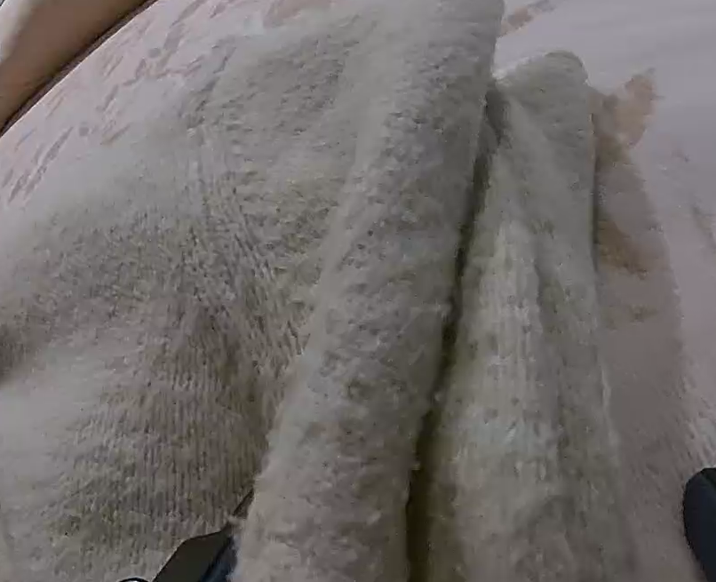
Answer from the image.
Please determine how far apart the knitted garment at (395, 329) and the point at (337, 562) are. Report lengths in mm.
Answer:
39 mm.
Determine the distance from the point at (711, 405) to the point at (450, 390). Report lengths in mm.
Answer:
61 mm.
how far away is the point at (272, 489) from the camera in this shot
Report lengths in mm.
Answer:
84 mm.
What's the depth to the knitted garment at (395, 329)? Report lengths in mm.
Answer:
92 mm.
